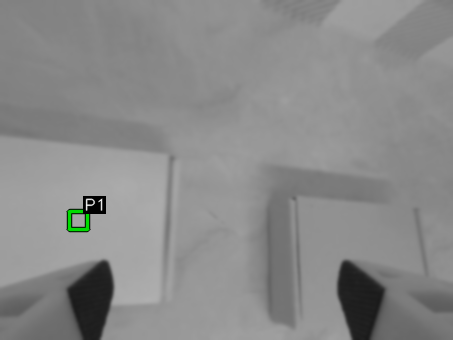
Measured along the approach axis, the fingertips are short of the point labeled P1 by 0.077 meters.
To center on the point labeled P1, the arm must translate left.
